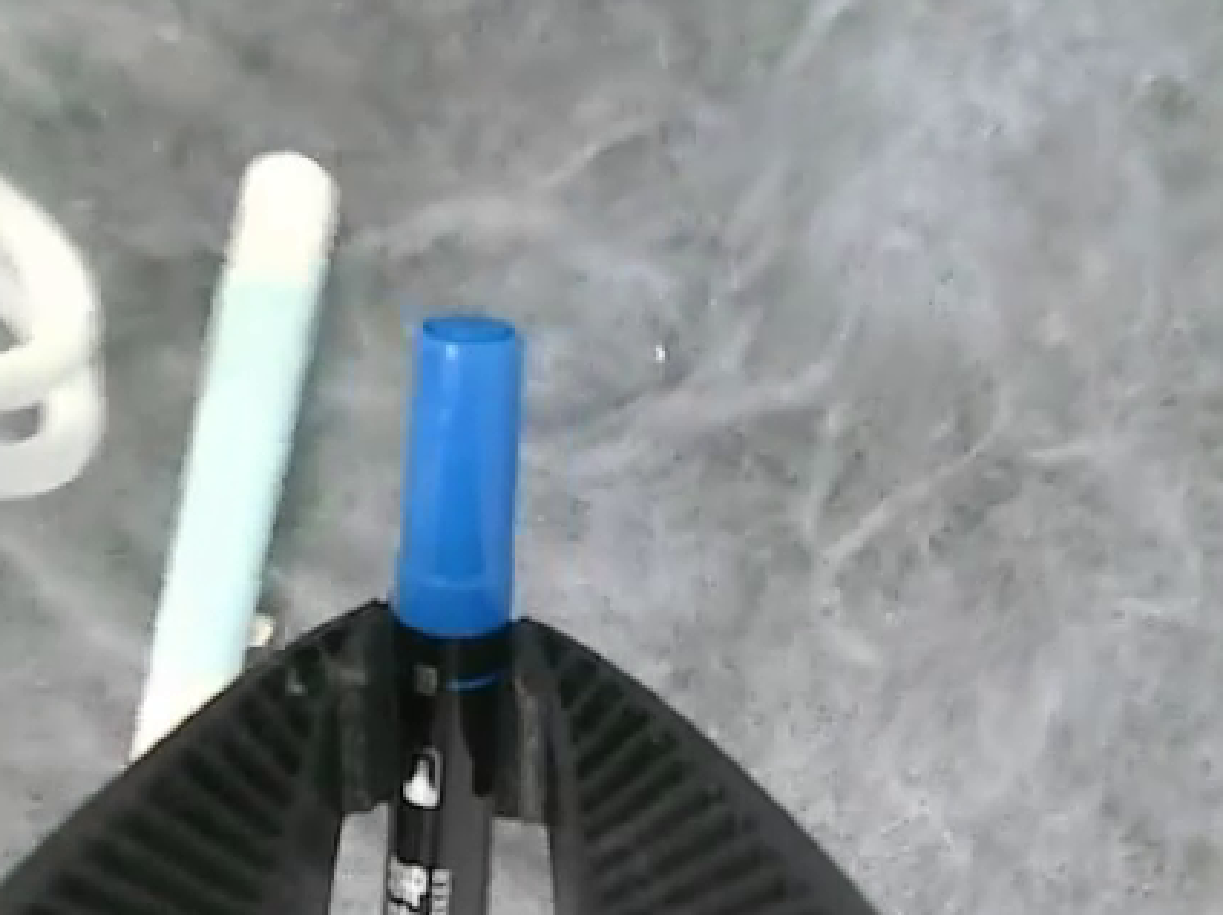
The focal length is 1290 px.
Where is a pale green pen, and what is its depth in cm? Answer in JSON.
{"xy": [234, 461], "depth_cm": 16.7}
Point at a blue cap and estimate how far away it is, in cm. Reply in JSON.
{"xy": [464, 473], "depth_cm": 11.8}
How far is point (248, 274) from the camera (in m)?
0.16
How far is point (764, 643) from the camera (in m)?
0.18
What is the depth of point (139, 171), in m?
0.16
